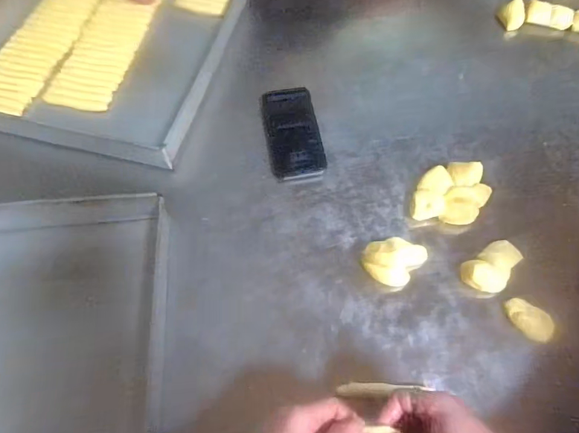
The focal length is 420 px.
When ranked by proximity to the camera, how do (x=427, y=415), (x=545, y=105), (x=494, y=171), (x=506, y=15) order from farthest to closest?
(x=506, y=15)
(x=545, y=105)
(x=494, y=171)
(x=427, y=415)

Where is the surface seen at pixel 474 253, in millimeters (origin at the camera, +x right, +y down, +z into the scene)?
(254, 51, 576)

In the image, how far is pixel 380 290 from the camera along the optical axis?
55.9 cm

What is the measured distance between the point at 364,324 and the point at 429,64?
525mm

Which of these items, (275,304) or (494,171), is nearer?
(275,304)

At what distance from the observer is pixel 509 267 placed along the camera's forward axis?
542 millimetres

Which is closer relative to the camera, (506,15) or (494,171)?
(494,171)

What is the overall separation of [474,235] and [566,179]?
15.9cm

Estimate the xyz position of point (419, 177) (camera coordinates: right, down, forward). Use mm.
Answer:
(192, -58, 619)

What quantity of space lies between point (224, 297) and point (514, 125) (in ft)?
1.734

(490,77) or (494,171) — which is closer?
(494,171)

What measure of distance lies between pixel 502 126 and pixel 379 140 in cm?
20.1

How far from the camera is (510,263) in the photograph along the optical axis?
1.777 feet

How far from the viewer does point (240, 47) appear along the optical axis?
2.458ft

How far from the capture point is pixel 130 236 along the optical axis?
591 mm

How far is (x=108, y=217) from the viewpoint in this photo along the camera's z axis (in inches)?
23.70

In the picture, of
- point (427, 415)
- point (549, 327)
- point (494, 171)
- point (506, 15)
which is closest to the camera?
point (427, 415)

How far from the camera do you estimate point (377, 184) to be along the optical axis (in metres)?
0.626

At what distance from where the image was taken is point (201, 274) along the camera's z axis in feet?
1.879

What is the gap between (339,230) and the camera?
0.598 metres

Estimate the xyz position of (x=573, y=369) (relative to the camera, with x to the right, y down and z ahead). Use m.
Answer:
(0.330, 0.178, 0.486)

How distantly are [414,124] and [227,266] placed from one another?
38.5cm

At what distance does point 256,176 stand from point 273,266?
141 millimetres
